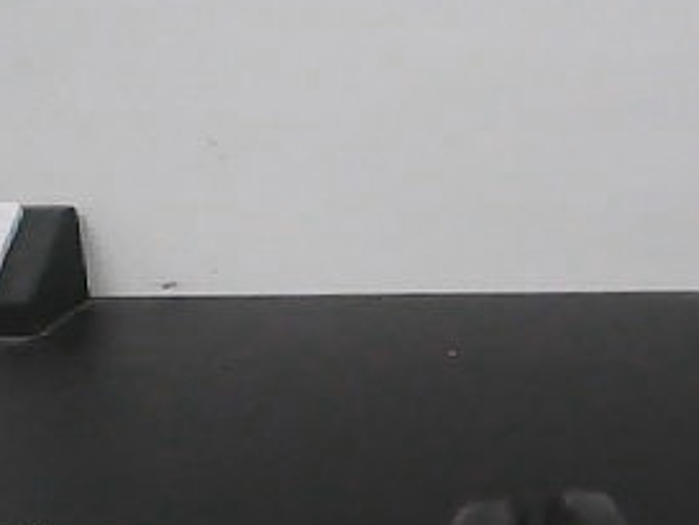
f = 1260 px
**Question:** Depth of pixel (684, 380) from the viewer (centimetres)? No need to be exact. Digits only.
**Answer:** 72

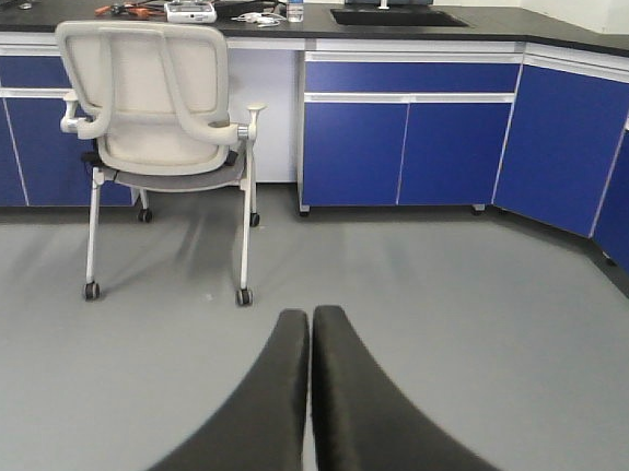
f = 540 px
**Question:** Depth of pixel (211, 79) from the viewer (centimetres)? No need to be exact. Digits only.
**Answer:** 138

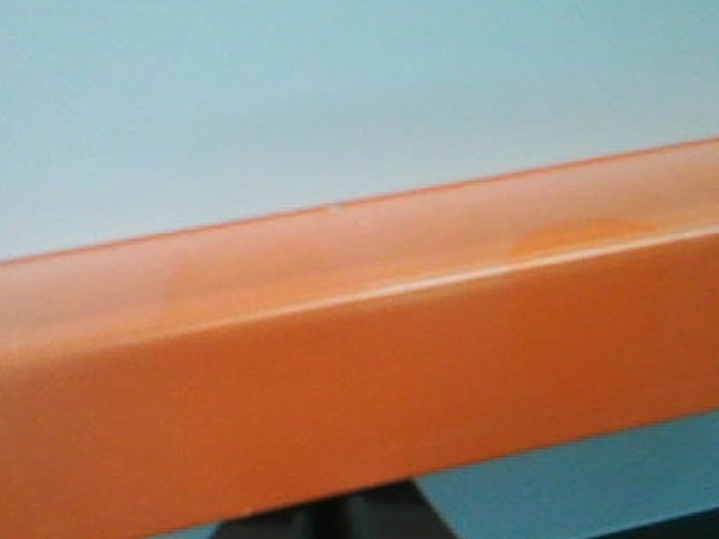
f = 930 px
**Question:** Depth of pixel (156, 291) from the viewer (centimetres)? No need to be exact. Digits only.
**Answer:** 9

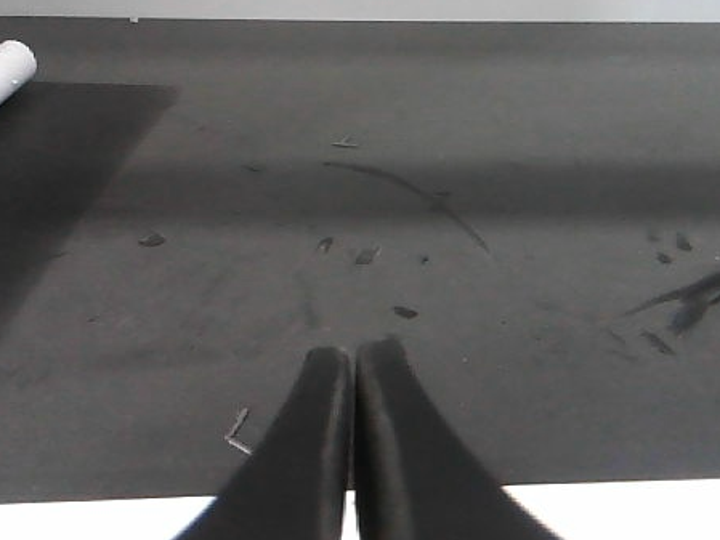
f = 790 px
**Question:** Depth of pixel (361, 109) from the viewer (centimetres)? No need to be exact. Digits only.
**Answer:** 68

